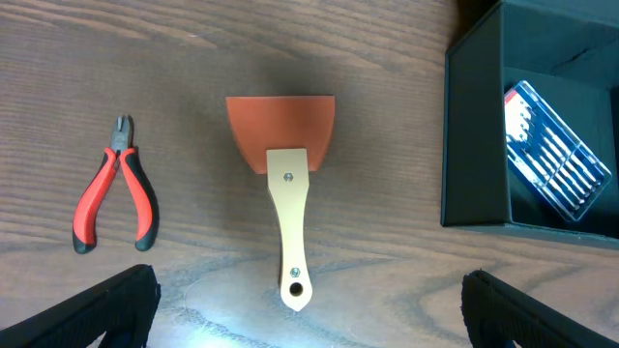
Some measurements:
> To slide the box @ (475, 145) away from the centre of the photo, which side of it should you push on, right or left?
Left.
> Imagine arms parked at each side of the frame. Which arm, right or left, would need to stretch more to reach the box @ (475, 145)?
Left.
